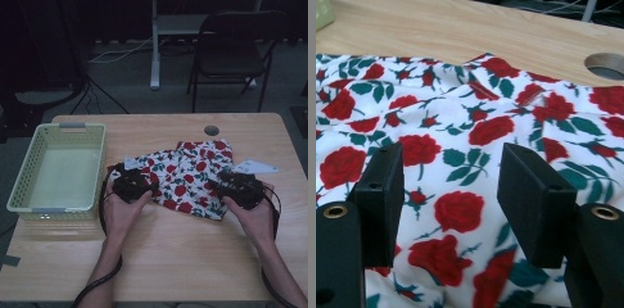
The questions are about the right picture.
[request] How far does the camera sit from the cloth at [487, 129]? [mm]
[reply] approximately 208 mm
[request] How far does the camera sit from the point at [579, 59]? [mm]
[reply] approximately 310 mm
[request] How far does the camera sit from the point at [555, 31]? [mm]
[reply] approximately 350 mm
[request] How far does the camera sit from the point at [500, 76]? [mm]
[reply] approximately 250 mm
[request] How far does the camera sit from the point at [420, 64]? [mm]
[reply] approximately 272 mm
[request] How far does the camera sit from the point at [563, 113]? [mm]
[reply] approximately 210 mm
